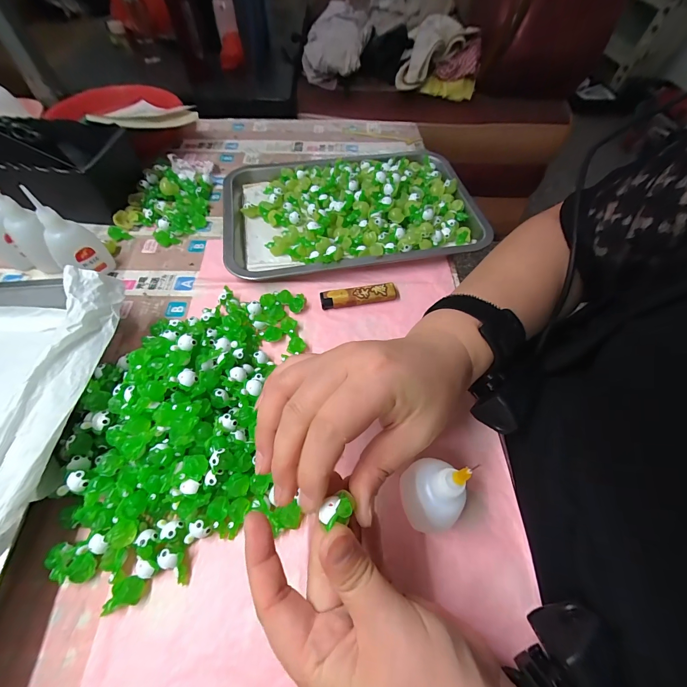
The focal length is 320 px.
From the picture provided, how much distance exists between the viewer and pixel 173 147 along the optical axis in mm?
482

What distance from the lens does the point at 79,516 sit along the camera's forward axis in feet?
0.732

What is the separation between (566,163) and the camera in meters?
1.334

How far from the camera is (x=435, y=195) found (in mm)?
416

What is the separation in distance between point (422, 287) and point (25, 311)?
0.402m

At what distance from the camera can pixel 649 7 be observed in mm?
1459

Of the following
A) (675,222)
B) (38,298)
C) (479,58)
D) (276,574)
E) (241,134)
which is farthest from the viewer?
(479,58)

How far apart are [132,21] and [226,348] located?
1.302 m

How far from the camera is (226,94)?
892 millimetres

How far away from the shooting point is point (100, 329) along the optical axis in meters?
0.261

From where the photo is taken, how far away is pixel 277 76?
0.909m

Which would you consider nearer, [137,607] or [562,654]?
[562,654]

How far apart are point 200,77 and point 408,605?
1183mm

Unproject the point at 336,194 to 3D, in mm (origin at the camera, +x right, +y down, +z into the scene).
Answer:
(-10, -194, 417)

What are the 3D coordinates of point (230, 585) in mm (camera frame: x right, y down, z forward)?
(-76, 164, 217)

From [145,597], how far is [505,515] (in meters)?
0.257

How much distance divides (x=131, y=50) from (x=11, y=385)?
47.80 inches

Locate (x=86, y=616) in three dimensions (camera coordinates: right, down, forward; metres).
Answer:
(-0.164, 0.175, 0.206)

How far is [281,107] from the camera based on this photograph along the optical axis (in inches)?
35.14

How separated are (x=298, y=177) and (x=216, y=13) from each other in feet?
2.829

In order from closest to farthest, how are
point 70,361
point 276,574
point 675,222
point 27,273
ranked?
1. point 276,574
2. point 675,222
3. point 70,361
4. point 27,273

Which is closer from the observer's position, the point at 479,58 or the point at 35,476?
the point at 35,476

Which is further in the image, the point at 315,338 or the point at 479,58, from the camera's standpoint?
the point at 479,58
